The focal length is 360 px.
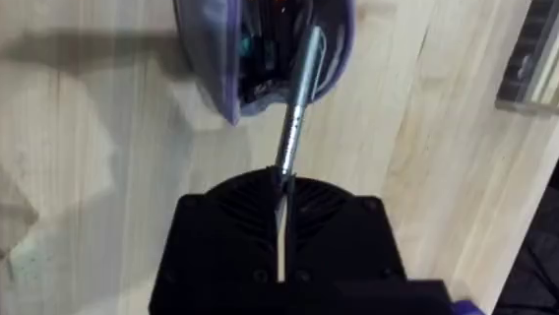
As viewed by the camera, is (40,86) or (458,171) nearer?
(40,86)

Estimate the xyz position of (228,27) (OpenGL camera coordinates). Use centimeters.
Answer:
(-3.1, 8.0, -21.8)

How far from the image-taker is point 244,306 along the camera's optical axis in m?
0.096

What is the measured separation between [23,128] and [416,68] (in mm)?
374

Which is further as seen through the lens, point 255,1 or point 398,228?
point 398,228

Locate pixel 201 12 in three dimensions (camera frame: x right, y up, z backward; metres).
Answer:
(-0.048, 0.090, -0.220)

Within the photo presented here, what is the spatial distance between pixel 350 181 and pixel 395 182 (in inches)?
2.53

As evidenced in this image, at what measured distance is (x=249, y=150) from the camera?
35.4cm

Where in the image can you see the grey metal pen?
(297, 101)

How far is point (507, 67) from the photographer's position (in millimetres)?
439

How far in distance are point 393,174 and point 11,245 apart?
0.390 metres

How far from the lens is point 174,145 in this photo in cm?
32.6

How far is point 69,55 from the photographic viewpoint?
271 millimetres

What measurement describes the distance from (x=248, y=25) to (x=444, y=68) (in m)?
0.242

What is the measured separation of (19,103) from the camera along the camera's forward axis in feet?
0.887

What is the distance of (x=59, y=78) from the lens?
0.899 ft

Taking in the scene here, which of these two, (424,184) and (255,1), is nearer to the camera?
(255,1)

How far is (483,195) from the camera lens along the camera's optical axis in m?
0.512
